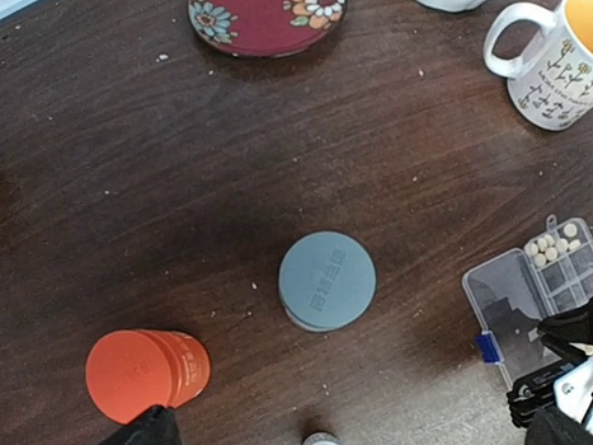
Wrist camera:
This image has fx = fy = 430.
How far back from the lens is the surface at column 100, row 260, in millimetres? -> The depth is 334 mm.
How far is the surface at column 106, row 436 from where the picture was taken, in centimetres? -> Close to 29.5 cm.
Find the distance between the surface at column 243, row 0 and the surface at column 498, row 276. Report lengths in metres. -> They're about 0.361 m apart.
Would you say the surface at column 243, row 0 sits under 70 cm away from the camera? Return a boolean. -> True
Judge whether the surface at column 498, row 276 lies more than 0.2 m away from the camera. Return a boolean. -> True
